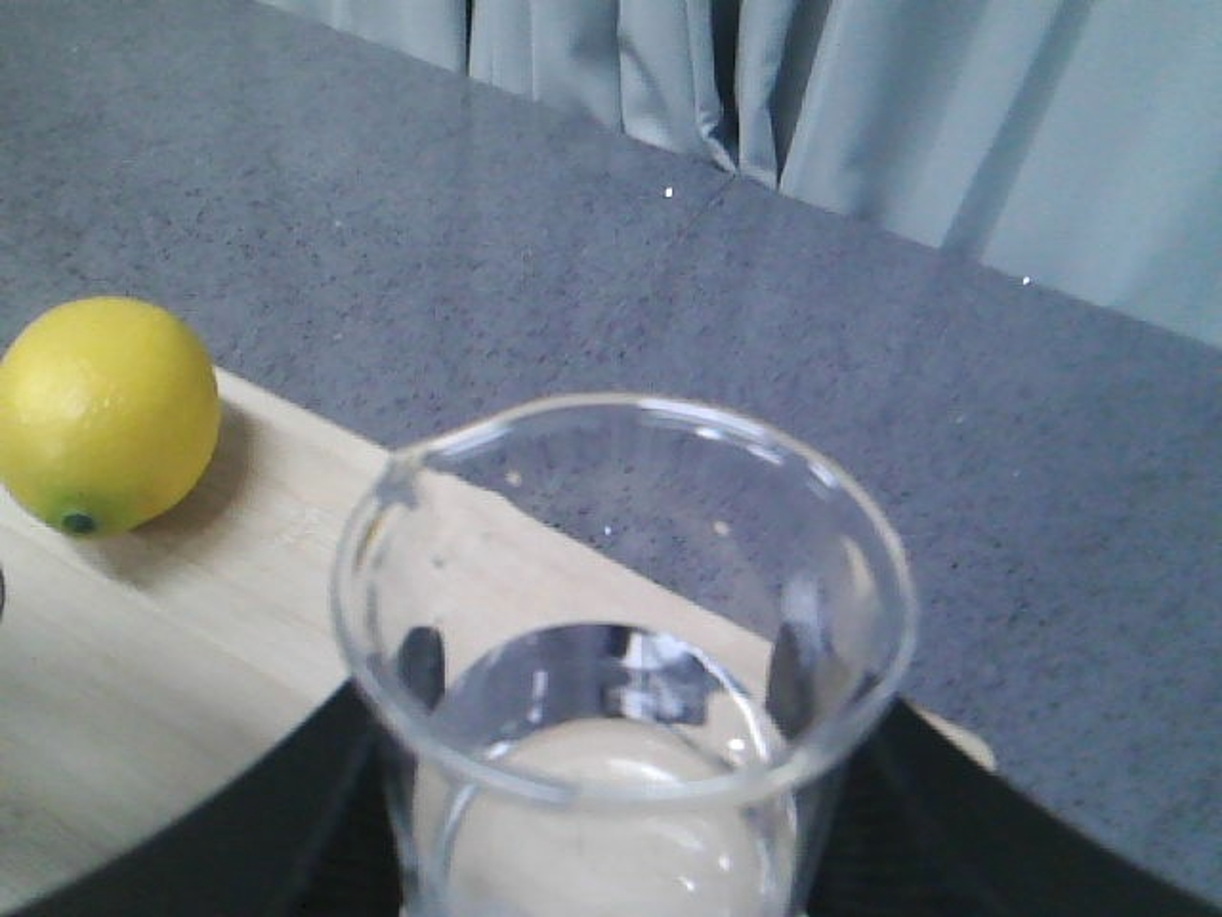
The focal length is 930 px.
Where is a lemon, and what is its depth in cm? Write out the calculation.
Position in the image: (107, 381)
Endpoints: (109, 297), (109, 532)
Apparent span = 532 − 297 = 235 px
Real span ≈ 7.9 cm
Distance = focal length × real span ÷ apparent span = 930 × 7.9 ÷ 235 = 31.3 cm
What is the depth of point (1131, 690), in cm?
35.4
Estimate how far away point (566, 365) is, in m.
0.449
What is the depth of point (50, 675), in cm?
28.3
